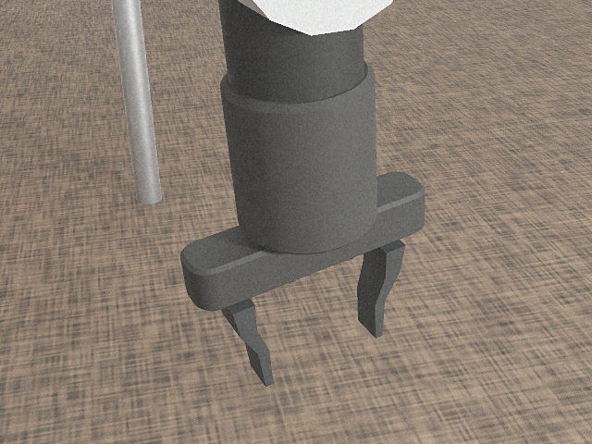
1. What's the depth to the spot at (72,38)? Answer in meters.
1.493 m
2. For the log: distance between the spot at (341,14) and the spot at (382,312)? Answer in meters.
0.200 m
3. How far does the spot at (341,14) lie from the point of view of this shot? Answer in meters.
0.298 m
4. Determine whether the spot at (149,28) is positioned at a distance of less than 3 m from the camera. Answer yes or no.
Yes
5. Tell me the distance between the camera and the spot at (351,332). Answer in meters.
0.660 m
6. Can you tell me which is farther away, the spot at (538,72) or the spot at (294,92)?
The spot at (538,72)
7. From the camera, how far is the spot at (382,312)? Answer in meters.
0.447 m
